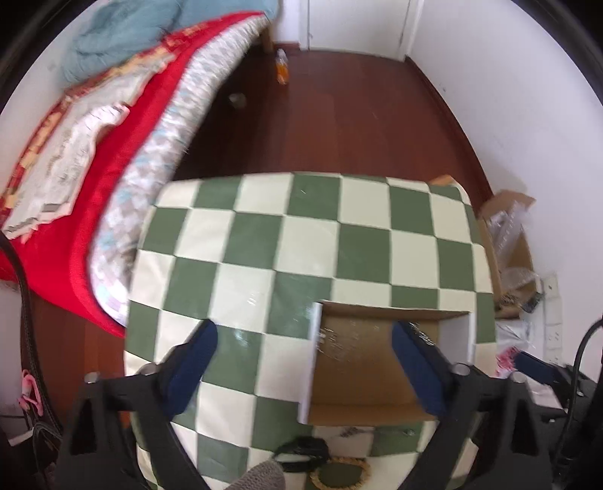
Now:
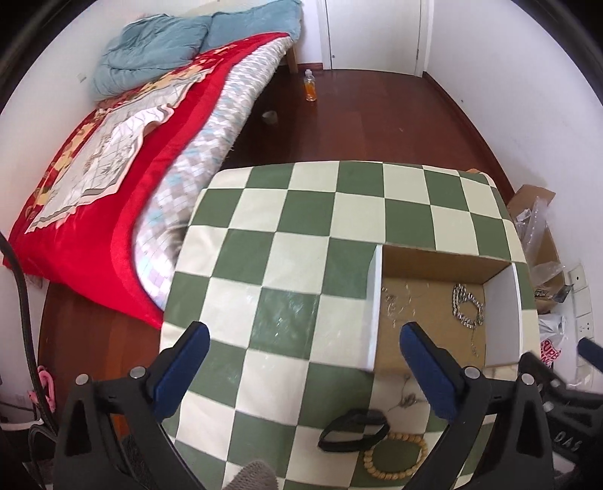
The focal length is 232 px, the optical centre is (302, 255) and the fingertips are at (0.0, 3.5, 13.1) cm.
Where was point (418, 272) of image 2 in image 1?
[365, 313]
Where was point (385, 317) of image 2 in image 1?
[329, 359]
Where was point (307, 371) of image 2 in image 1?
[255, 404]
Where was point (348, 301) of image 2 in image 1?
[291, 340]
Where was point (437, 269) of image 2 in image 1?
[386, 312]
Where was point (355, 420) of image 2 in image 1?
[301, 445]
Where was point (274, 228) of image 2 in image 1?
[218, 258]
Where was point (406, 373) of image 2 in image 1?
[345, 412]
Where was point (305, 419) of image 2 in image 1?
[256, 443]
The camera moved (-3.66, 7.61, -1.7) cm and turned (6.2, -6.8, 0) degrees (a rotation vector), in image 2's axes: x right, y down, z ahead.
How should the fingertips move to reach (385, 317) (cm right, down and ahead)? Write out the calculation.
Same point in image 1: (329, 359)
Lens distortion: small
Corrected for the turn = (329, 359) rotated by (-6.2, 6.8, 0) degrees = (360, 394)
Parallax in y = 394 - 317 = 77 px
Pixels from centre = 394 - 255 = 139 px
Depth = (focal length × move down - pixels from centre × move ahead) / parallax = (232 × 7.61 - 139 × (-1.7)) / 77 = (1765.52 - (-236.3)) / 77 = 2001.82 / 77 = 26.0 cm
Right of the camera ≈ 10.0 cm
Down from the camera ≈ 7.5 cm
Offset = (right, down, depth) - fingertips = (10.0, 7.5, 26.0) - (0.0, 3.5, 13.1) = (10.0, 4.0, 12.9) cm
Between the fingers? no
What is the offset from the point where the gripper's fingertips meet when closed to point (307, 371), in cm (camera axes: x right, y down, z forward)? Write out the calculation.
Same point in image 1: (255, 404)
Lens distortion: too large to triangulate
Depth by eye ≈ 24.1 cm
Right of the camera ≈ 0.5 cm
Down from the camera ≈ 13.2 cm
Offset = (right, down, depth) - fingertips = (0.5, 13.2, 24.1) - (0.0, 3.5, 13.1) = (0.5, 9.7, 11.0) cm
Between the fingers? no
